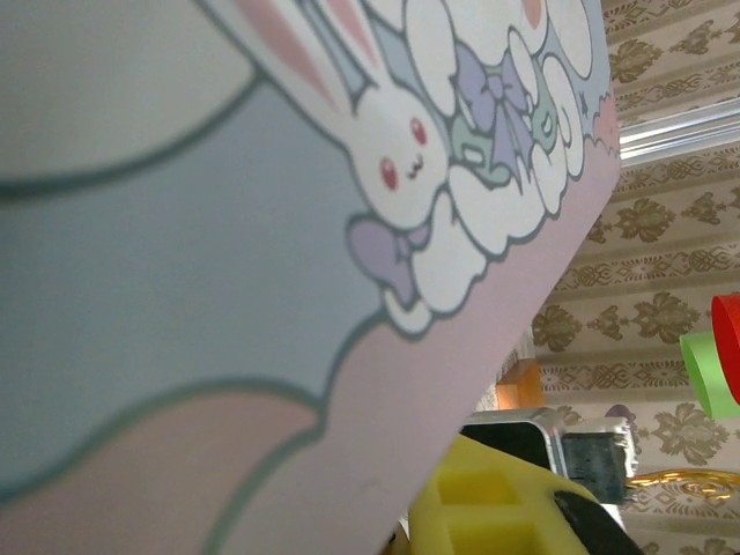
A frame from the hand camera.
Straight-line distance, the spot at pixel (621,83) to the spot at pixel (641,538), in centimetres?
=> 55.1 cm
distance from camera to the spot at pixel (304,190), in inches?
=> 1.9 in
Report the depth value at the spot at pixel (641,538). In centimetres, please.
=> 51.0 cm
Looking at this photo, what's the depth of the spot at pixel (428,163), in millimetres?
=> 62 mm
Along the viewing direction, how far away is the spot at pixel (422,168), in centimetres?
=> 6.2 cm
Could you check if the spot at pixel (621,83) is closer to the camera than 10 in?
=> no
